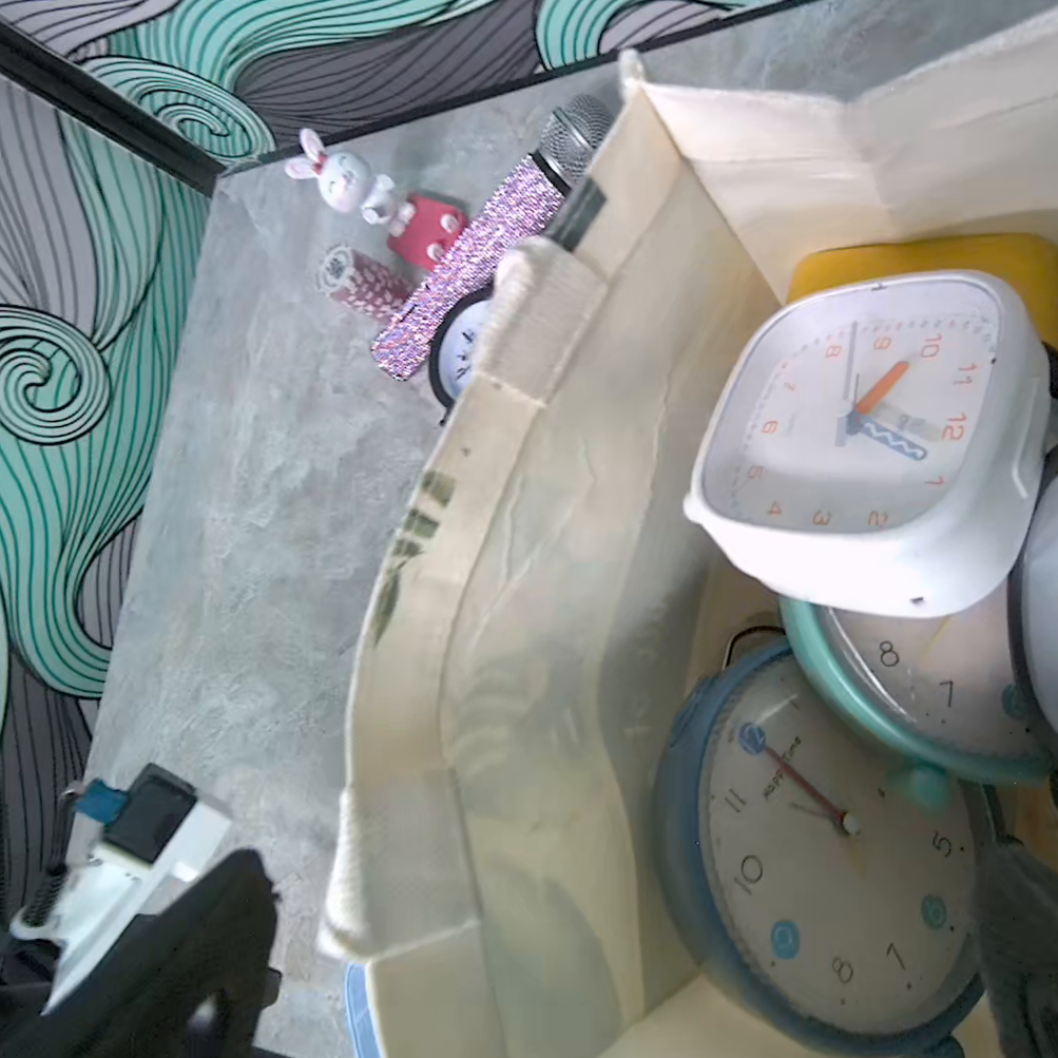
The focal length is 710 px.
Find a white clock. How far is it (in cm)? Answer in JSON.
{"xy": [869, 458], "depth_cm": 20.4}
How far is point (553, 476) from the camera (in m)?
0.24
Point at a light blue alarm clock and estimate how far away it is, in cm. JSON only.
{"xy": [813, 871], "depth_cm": 23.6}
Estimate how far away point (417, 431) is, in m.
0.55
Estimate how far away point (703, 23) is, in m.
0.53
